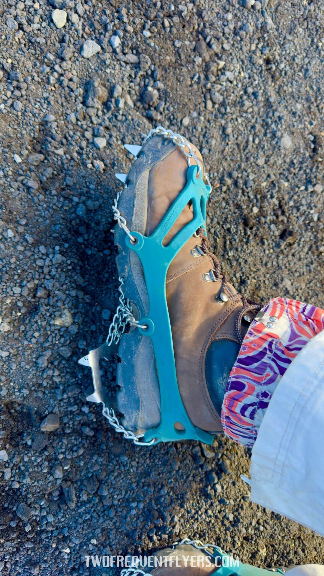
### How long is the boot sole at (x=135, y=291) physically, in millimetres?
261 mm

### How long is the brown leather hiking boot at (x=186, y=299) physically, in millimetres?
257 mm

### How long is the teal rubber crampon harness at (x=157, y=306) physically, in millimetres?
272 mm

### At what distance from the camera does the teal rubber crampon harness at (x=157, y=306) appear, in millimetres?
443 mm

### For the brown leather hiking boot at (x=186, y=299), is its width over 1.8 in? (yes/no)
yes

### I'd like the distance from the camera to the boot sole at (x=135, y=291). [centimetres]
45.2 cm

